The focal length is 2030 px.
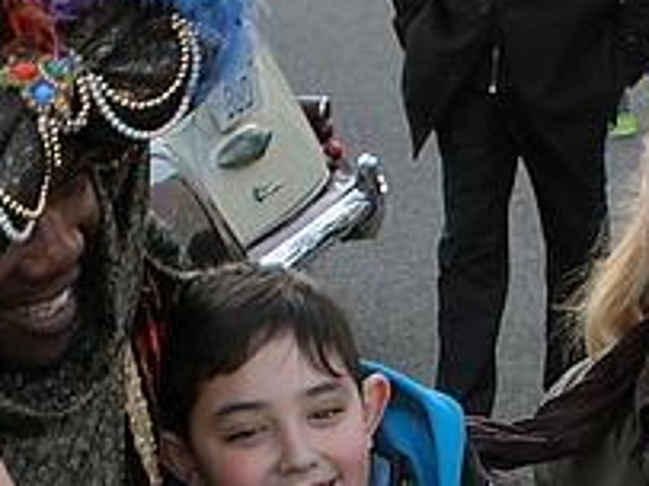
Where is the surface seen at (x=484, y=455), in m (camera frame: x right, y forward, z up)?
(0.19, 2.45, -0.25)

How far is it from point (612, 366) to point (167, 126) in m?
0.87

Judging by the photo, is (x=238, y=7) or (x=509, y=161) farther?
(x=509, y=161)

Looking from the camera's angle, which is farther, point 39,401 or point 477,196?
point 477,196

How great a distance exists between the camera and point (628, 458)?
242cm

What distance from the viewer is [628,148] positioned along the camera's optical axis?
7.83 meters

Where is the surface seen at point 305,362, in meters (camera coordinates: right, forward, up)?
(-0.02, 2.05, -0.12)

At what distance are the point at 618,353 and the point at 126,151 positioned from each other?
0.83 metres

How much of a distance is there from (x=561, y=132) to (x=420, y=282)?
1581 millimetres

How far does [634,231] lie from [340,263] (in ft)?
13.8

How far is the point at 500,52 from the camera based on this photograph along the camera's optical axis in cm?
510

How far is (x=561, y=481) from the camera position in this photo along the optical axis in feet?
8.21

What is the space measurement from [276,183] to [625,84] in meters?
0.90

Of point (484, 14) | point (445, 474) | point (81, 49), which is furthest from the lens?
point (484, 14)

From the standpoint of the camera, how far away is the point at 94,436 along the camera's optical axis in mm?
1948

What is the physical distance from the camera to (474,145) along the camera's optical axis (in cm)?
520

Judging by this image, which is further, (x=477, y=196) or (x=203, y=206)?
(x=477, y=196)

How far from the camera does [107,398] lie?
6.46 feet

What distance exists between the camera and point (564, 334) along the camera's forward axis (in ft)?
17.2

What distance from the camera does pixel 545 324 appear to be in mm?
5961

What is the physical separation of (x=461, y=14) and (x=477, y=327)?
30.8 inches

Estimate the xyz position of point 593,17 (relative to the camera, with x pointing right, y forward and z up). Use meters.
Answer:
(0.66, 5.11, 0.55)

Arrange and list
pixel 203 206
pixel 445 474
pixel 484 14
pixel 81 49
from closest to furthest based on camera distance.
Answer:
pixel 81 49
pixel 445 474
pixel 203 206
pixel 484 14
